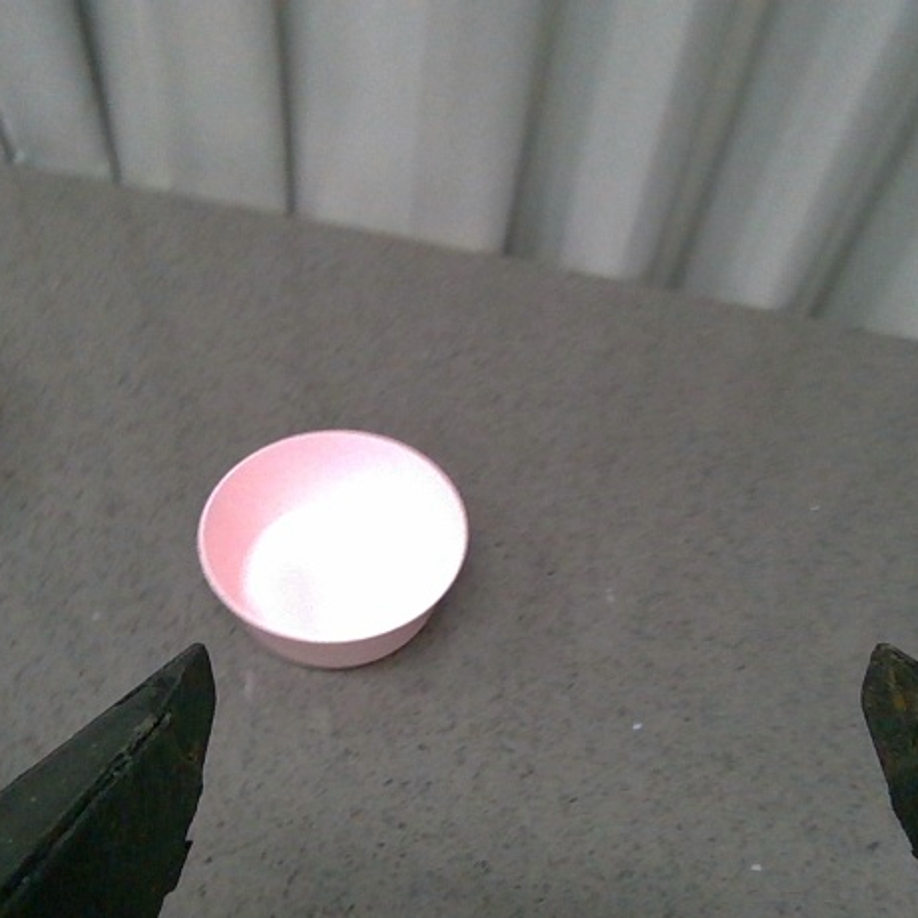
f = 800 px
1. Is the bowl at <331, 536> inside 0.2 m of the manipulator's finger tips?
No.
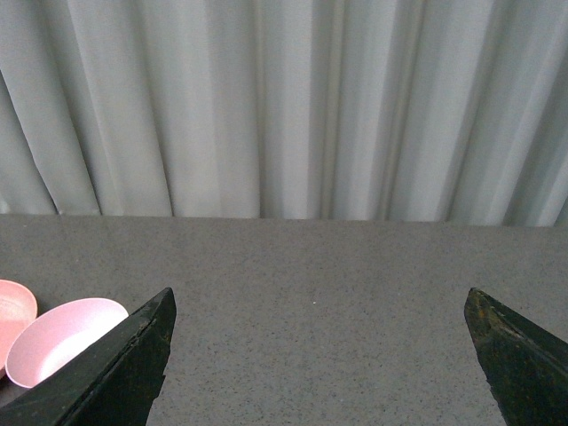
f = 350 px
2. Is the plate at <66, 330> inside 1 m of the manipulator's finger tips?
Yes.
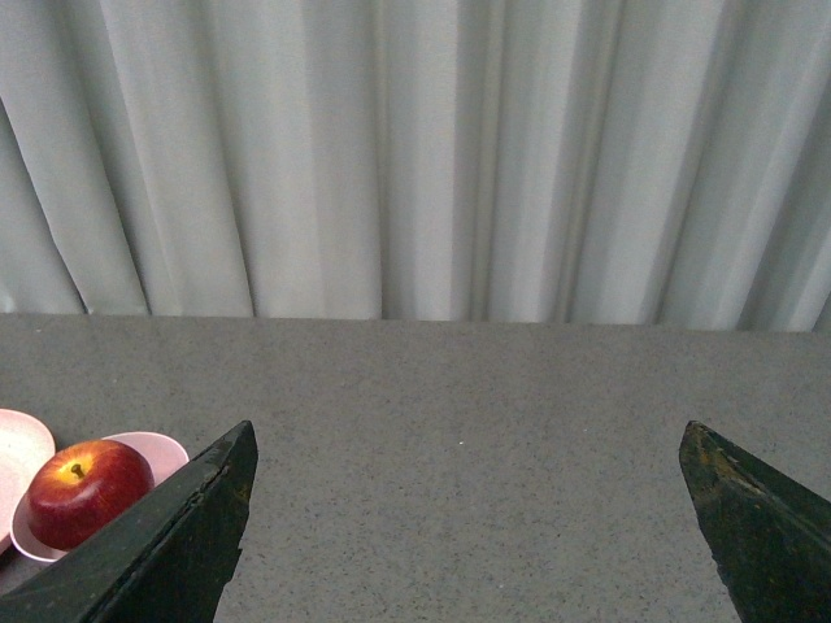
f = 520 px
3. Is the bowl at <165, 454> inside 0.78 m of the manipulator's finger tips?
Yes.
